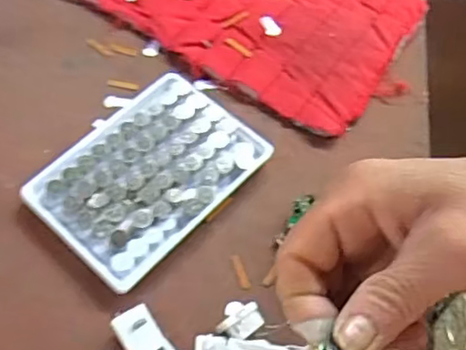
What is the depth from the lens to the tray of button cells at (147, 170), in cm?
38.6
